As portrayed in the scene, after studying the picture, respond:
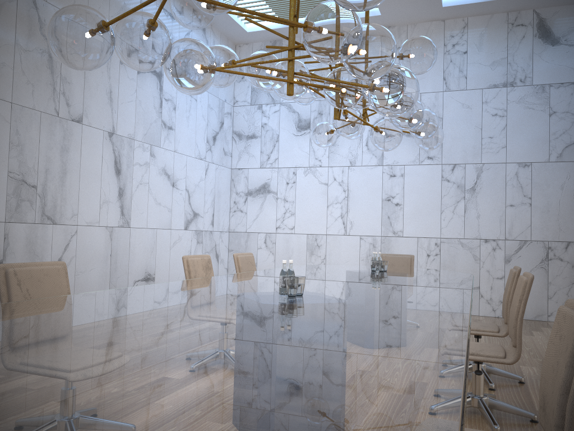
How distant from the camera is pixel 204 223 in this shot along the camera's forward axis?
29.3ft

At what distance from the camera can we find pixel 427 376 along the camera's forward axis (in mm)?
1324

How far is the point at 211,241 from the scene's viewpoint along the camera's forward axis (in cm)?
915

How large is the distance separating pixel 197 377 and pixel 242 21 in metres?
8.83

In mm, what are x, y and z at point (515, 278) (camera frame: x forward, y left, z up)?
(4114, -1895, -517)

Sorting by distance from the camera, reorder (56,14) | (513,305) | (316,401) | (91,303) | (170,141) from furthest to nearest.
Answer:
(170,141)
(513,305)
(91,303)
(56,14)
(316,401)

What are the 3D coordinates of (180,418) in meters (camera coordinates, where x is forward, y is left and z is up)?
(0.97, 0.21, -0.39)

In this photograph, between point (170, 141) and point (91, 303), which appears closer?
point (91, 303)

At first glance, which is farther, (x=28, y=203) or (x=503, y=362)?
(x=28, y=203)

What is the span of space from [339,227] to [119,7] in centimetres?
498

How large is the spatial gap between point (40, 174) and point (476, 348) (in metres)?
4.79

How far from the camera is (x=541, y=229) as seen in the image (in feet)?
25.8

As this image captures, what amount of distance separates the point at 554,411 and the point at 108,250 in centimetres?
599

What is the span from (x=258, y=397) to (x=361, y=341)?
715 mm

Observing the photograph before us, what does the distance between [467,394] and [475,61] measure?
6459 mm

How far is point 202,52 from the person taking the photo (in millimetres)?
2612

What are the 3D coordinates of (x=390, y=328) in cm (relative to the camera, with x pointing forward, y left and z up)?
(203, -42, -46)

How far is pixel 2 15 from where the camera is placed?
16.7ft

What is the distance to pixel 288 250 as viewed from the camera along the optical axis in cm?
935

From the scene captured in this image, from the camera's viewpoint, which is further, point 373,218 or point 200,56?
point 373,218

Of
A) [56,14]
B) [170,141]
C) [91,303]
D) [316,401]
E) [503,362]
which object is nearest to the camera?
[316,401]

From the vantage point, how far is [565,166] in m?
7.78

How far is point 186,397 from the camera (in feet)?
3.59
